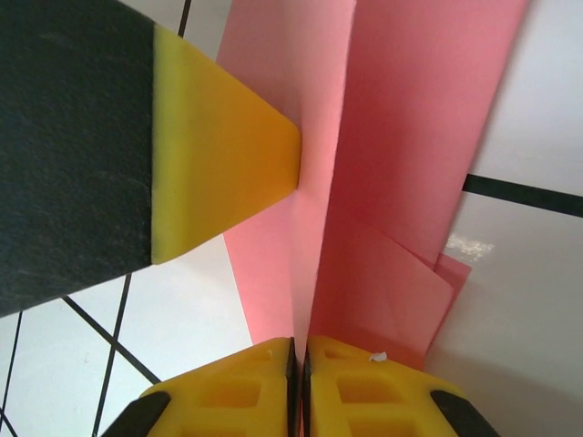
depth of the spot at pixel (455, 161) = 3.2 inches
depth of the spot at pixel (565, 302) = 2.8 inches
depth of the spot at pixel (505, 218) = 3.0 inches
